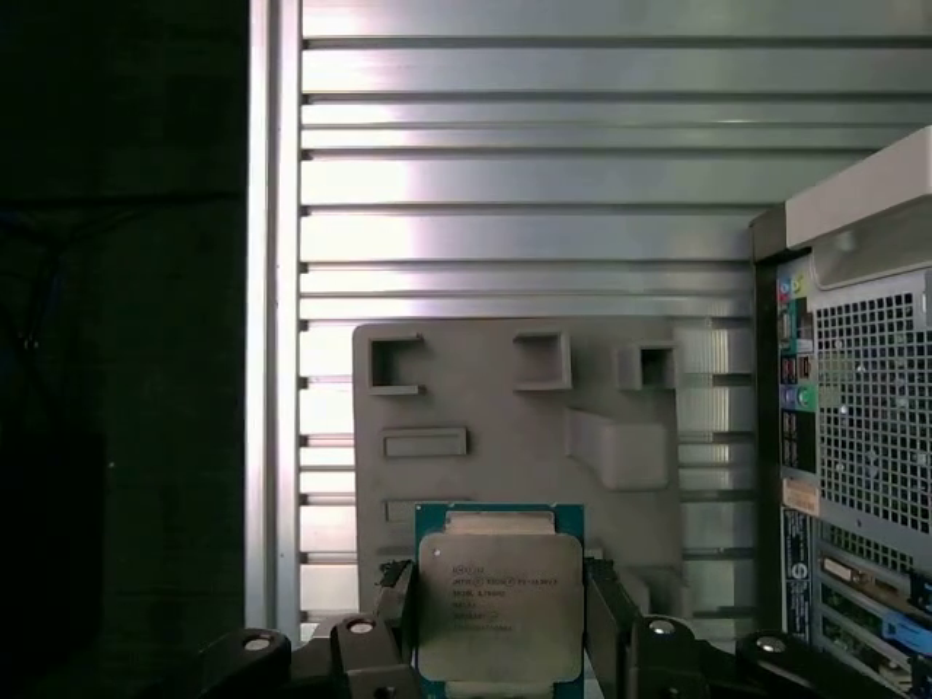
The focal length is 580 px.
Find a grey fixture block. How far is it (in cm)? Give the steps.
Position in the image: (629, 455)
Endpoints: (617, 423), (617, 490)
Span in the image = 490 - 423 = 67 px
Real span ≈ 2.9 cm
Distance from the camera = focal length × real span / span in the image = 580 × 2.9 / 67 = 25.1 cm
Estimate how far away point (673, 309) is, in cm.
39.8
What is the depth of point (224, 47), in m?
1.243
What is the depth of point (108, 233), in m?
1.241
